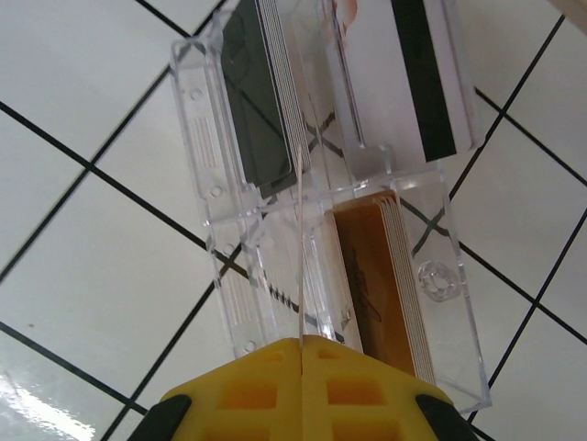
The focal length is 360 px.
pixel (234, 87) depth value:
184 mm
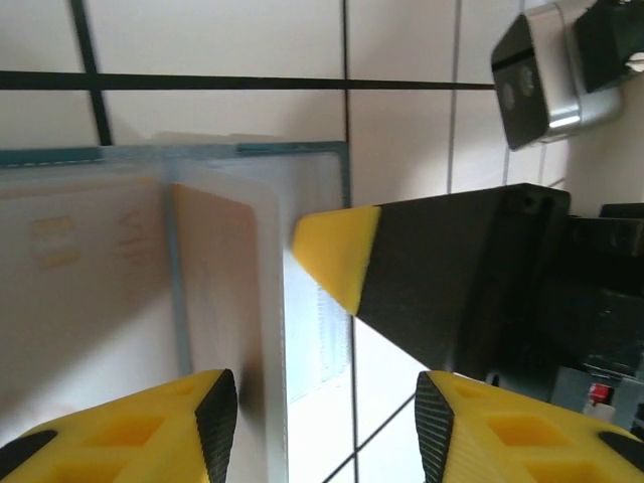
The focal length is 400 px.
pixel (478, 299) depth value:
120 mm
